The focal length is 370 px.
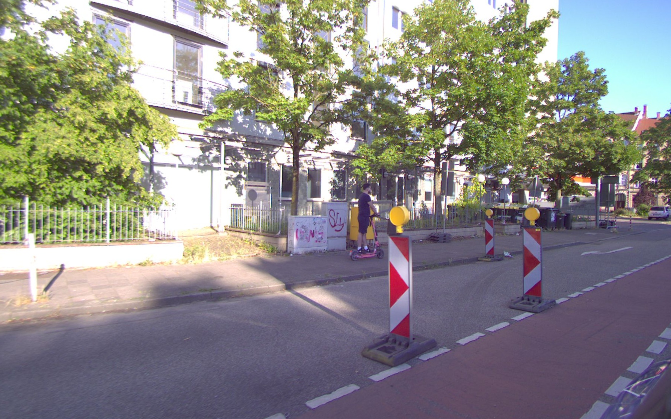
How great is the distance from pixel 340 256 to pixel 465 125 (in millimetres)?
8174

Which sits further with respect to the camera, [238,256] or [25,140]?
[238,256]

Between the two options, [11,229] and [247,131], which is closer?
[11,229]

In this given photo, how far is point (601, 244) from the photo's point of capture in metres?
15.1

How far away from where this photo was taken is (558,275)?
26.6ft

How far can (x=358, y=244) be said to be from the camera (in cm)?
972

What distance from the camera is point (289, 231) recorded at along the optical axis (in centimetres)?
1019

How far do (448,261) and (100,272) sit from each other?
26.7ft

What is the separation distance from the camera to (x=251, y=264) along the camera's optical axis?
27.7ft

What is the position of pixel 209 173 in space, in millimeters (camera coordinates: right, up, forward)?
(-4801, 1339, 14200)

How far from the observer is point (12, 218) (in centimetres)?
879

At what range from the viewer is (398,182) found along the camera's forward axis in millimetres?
22125

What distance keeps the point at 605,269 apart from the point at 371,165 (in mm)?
9670

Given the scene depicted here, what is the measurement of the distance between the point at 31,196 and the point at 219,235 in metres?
5.04

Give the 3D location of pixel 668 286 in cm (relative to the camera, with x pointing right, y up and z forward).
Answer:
(621, -137, 696)

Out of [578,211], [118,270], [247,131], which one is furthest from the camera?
[578,211]

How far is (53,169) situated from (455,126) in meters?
15.3

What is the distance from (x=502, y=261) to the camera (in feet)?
33.9

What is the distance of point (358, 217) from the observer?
9.68 meters

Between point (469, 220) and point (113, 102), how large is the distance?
16.9m

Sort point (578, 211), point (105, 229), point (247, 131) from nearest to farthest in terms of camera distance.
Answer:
point (105, 229), point (247, 131), point (578, 211)

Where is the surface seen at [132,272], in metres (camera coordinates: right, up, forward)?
(-3.99, -1.18, 7.33)

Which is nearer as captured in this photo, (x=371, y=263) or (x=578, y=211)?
(x=371, y=263)
